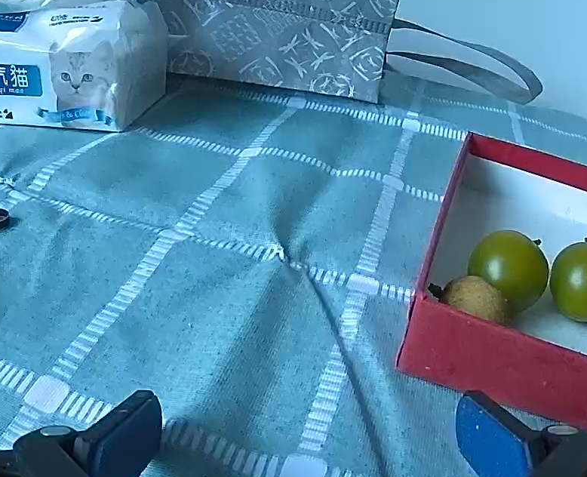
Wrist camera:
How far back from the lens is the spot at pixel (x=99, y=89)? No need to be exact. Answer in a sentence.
In this image, the depth of the spot at pixel (x=99, y=89) is roughly 33 centimetres.

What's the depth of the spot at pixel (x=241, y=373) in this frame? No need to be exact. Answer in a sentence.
The distance between the lens and the spot at pixel (x=241, y=373) is 18 centimetres.

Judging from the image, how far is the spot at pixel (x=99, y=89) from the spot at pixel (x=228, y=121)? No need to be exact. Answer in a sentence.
The straight-line distance between the spot at pixel (x=99, y=89) and the spot at pixel (x=228, y=121) is 9 centimetres.

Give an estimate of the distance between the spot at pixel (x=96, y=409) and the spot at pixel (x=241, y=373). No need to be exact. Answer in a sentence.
Going straight from the spot at pixel (x=96, y=409) to the spot at pixel (x=241, y=373) covers 5 centimetres.

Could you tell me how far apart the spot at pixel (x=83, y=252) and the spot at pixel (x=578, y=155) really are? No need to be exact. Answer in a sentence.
Measured in 3D, the distance from the spot at pixel (x=83, y=252) to the spot at pixel (x=578, y=155) is 39 centimetres.

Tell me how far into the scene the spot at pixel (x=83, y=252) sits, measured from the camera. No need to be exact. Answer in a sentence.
The range from the camera to the spot at pixel (x=83, y=252) is 23 centimetres.

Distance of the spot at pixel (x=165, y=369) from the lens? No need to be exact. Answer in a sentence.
The depth of the spot at pixel (x=165, y=369) is 18 centimetres.

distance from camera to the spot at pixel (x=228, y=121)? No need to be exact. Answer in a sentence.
The spot at pixel (x=228, y=121) lies at roughly 38 centimetres from the camera.

